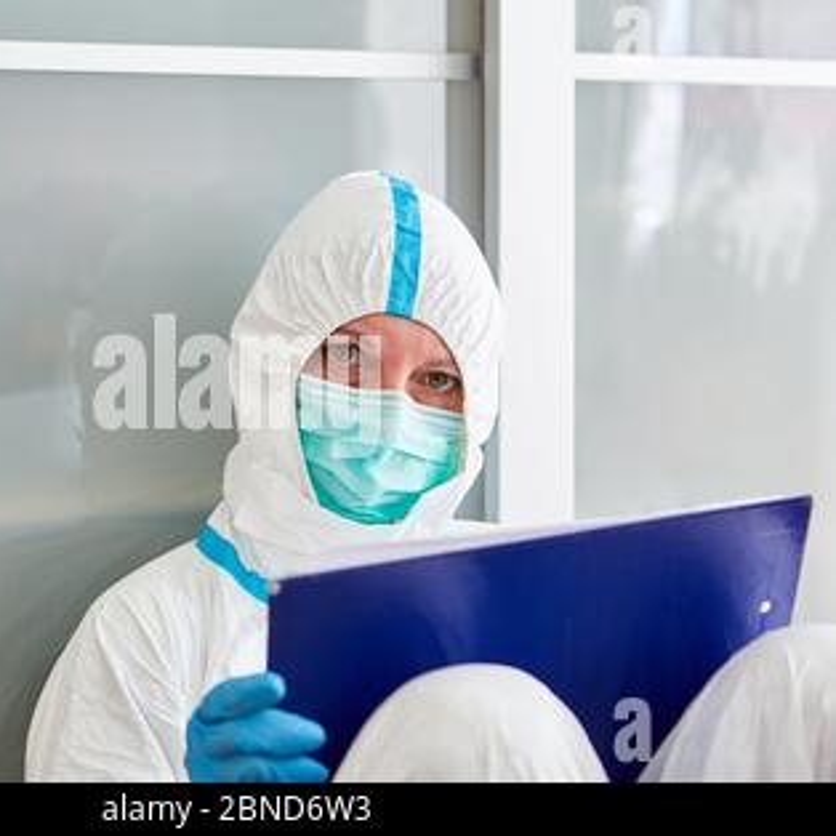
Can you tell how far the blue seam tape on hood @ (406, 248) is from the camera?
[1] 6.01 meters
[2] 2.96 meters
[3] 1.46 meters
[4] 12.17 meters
[3] 1.46 meters
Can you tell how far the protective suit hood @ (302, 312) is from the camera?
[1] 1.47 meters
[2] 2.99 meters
[1] 1.47 meters
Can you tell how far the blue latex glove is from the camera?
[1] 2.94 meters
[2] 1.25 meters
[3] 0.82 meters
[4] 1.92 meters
[2] 1.25 meters
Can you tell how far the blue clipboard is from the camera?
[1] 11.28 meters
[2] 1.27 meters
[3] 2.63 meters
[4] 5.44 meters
[2] 1.27 meters
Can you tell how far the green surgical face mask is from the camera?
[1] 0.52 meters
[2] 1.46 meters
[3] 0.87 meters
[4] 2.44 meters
[2] 1.46 meters
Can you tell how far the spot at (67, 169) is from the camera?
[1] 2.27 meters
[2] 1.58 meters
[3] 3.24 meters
[2] 1.58 meters
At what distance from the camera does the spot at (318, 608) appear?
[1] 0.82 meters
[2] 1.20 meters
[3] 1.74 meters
[2] 1.20 meters
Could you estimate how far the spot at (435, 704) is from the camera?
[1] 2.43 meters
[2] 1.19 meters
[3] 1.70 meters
[2] 1.19 meters
